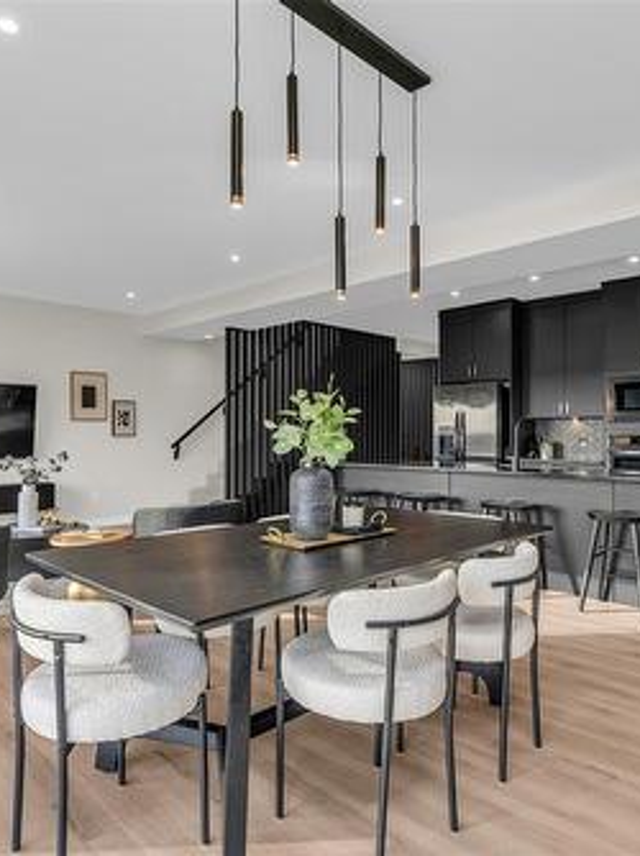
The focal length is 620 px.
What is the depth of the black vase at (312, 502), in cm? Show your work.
Opposite edges: (313, 464), (313, 540)
Physical span ≈ 33.6 cm
Apparent span = 540 - 464 = 76 px
Depth = focal length * physical span / apparent span = 620 * 33.6 / 76 = 274.1 cm
